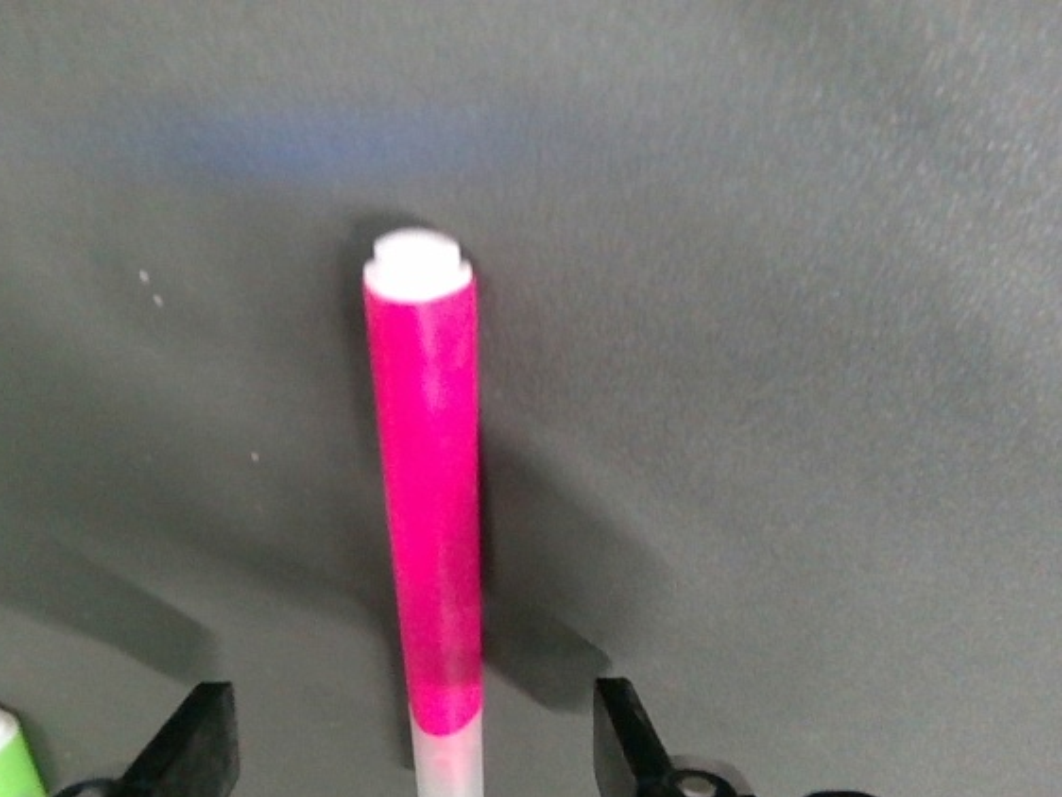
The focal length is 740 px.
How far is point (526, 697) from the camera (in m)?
0.15
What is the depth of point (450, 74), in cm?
9.2
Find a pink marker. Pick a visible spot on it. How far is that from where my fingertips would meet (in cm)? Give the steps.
Where the fingertips would meet: at (417, 738), depth: about 16.4 cm
Pink marker: at (429, 548), depth: about 11.4 cm
Ahead = object depth - fingertip depth = 11.4 - 16.4 = -5.0 cm
Right of the fingertips: about 0.5 cm
Down from the fingertips: about -4.9 cm
Total distance = sqrt(ahead^2 + right^2 + down^2) = sqrt((-5.0)^2 + 0.5^2 + (-4.9)^2) = 7.0 cm
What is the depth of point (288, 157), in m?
0.10
